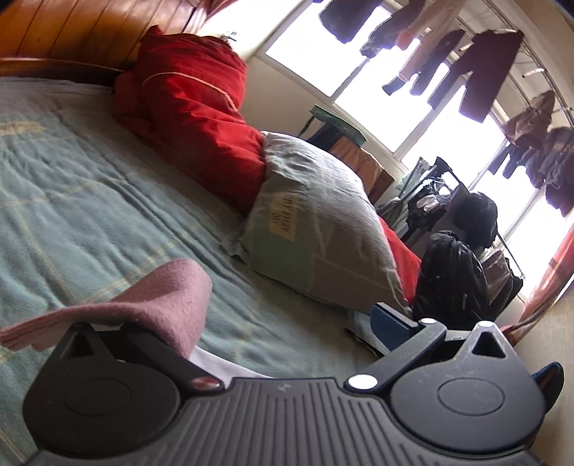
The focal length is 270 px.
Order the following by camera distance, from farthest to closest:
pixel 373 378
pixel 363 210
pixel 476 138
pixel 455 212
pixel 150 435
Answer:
pixel 476 138
pixel 455 212
pixel 363 210
pixel 373 378
pixel 150 435

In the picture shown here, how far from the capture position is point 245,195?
61.3 cm

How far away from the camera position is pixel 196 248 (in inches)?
16.09

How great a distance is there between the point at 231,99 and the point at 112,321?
0.866 m

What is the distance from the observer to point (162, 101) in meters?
0.536

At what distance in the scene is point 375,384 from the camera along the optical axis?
61 millimetres

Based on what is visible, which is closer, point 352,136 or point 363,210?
point 363,210

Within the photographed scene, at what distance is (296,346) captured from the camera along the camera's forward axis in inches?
15.21

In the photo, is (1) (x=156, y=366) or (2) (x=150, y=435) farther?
(1) (x=156, y=366)

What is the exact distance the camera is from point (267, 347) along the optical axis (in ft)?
1.129

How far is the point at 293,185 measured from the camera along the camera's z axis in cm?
59.0

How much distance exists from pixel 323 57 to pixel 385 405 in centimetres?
256.0

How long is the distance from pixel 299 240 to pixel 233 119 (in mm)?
508

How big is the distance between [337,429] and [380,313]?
86 mm

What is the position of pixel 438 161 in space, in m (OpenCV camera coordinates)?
(1.048, -0.546, 1.532)

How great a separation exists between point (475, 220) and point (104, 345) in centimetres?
197.9

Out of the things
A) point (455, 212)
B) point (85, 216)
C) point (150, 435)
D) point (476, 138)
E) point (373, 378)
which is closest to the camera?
point (150, 435)

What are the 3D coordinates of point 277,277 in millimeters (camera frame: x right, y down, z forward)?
(-13, 67, 495)

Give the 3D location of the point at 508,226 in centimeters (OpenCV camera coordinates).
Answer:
(253.8, -17.4, 223.0)

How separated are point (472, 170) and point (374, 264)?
7.994ft

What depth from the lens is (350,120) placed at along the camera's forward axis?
2.109 meters

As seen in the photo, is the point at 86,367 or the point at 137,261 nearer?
the point at 86,367

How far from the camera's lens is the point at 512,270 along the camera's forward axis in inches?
66.97
